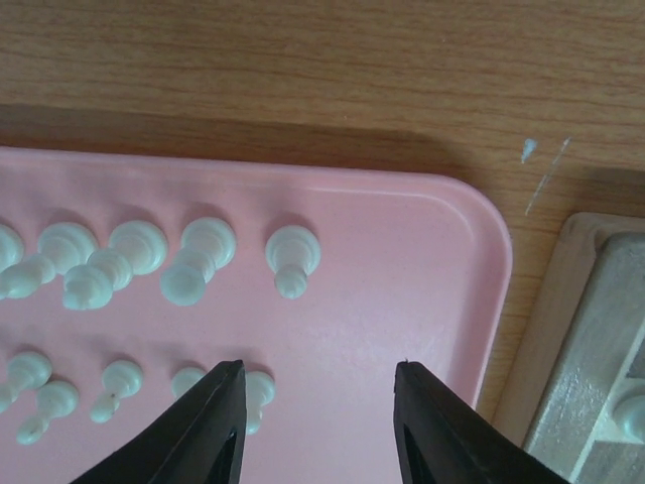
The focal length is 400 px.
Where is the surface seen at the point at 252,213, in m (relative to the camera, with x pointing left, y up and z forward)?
(0.023, 0.011, 0.140)

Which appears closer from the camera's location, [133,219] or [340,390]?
[133,219]

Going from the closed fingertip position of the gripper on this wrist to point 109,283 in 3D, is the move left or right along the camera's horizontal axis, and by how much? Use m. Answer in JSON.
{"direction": "left", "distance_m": 0.058}

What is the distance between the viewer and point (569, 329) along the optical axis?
0.138 metres

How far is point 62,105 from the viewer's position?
128mm

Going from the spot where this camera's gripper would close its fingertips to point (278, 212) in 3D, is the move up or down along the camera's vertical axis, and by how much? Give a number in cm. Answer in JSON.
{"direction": "up", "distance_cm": 4.6}

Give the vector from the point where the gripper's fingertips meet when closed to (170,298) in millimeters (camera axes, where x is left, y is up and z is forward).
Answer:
(41, 19, 13)

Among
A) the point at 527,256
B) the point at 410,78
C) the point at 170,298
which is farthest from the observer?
the point at 527,256

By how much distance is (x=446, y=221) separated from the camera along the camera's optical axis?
0.470 ft

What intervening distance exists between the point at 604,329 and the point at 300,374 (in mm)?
113

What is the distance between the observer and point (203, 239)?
132 millimetres

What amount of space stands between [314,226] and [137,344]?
0.087 m

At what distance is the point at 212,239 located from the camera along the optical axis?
13.3 centimetres

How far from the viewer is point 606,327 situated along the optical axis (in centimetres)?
13.5

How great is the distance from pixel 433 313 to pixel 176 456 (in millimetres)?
121

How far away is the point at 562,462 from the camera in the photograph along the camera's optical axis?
0.517 feet

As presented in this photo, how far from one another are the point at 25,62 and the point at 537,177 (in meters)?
0.176

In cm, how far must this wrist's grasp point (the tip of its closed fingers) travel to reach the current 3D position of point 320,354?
6.8

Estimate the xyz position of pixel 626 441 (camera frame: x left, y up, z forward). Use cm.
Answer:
(-12.1, -7.8, 15.4)

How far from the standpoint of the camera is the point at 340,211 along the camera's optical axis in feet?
0.462

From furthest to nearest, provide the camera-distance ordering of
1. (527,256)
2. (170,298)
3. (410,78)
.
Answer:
(527,256), (410,78), (170,298)

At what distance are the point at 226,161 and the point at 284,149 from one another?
0.071 ft

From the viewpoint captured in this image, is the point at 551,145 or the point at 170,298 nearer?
the point at 170,298

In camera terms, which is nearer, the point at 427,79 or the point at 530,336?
the point at 427,79

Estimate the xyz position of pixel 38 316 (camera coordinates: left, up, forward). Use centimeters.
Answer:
(10.9, -2.8, 15.1)

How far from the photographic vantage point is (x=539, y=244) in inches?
5.93

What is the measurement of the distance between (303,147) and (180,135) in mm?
42
